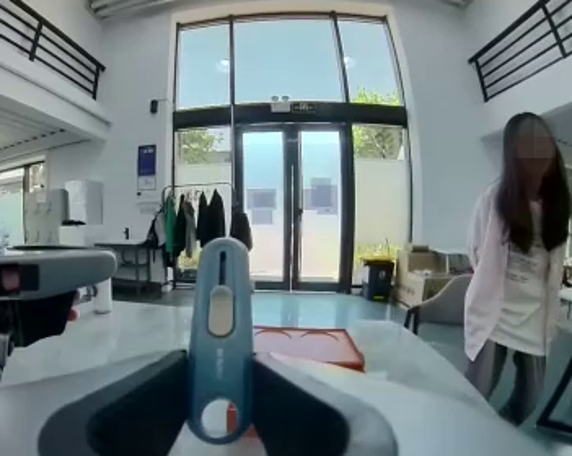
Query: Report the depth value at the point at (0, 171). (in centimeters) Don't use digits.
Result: Two hundred eighty-two centimetres.
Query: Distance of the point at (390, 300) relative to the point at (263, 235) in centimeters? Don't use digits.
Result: One hundred ninety-four centimetres.
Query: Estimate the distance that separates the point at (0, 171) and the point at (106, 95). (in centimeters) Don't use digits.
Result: Three hundred ten centimetres.
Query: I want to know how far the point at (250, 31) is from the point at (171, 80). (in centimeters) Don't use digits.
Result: One hundred forty-five centimetres.
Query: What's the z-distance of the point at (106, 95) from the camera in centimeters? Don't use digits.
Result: Two hundred eighty-four centimetres.
